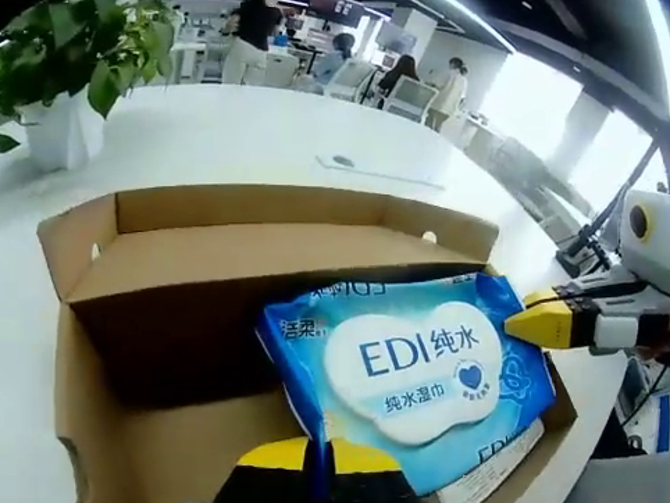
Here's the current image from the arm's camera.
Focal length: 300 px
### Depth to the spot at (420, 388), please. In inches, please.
4.8

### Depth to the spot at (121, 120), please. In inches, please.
17.7

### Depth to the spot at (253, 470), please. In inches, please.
2.7

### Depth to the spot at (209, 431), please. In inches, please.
5.7

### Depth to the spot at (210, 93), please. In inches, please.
26.4

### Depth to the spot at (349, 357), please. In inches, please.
5.0

